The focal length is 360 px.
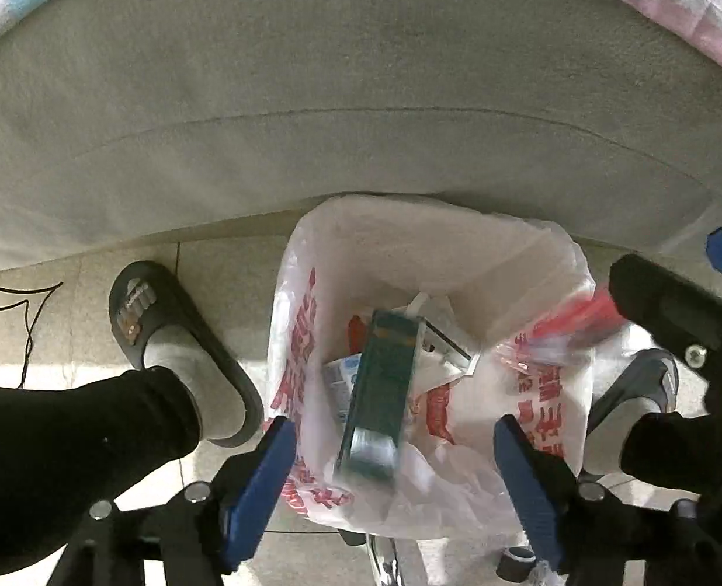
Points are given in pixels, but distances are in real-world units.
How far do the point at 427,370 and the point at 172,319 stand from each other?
11.93 inches

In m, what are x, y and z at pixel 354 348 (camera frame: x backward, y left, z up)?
(-0.411, 0.008, -0.064)

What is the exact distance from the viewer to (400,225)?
25.7 cm

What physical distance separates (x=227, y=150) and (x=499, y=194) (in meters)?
0.162

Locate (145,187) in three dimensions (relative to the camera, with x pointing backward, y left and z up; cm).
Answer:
(-16.9, 12.1, 6.2)

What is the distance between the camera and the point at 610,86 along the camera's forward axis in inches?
3.51

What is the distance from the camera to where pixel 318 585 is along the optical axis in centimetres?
37.3

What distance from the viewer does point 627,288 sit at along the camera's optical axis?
0.259 feet

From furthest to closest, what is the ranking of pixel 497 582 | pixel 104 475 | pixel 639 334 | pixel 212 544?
pixel 639 334 > pixel 497 582 > pixel 104 475 > pixel 212 544

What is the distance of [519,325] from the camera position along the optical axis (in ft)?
1.071

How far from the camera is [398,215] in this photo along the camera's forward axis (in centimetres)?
24.5

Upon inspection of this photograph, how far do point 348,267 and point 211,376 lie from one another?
18.8 cm

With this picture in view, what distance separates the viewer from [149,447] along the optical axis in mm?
227

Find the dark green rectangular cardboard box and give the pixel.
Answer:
(379, 400)

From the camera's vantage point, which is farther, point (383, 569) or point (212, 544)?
point (383, 569)

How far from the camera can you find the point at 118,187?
160 millimetres

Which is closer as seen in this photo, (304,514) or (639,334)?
(304,514)

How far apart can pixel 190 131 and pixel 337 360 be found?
10.44 inches
